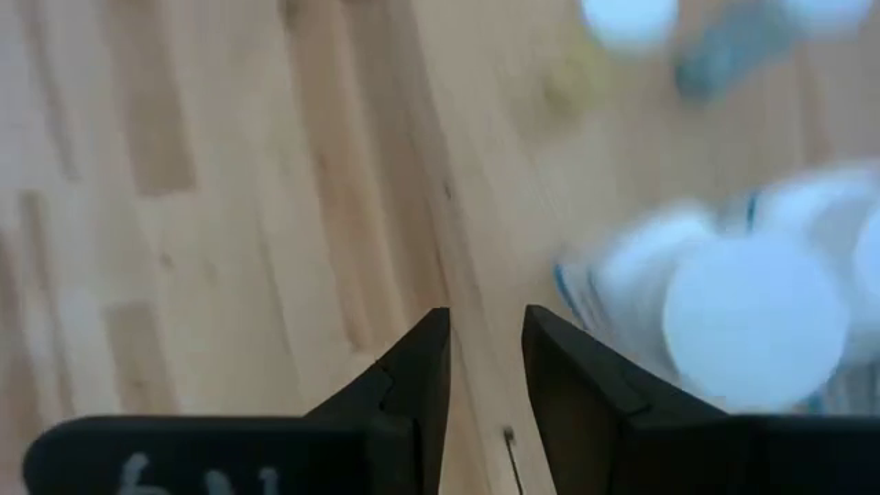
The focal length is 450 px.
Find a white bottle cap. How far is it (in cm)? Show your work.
Position in the image: (630, 25)
Endpoints: (589, 26), (674, 26)
Apparent size = 674 - 589 = 85 px
Physical size ≈ 3.3 cm
Distance from the camera = focal length × physical size / apparent size = 450 × 3.3 / 85 = 17.5 cm
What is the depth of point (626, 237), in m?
0.167
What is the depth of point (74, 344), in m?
0.327
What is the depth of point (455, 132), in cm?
17.1
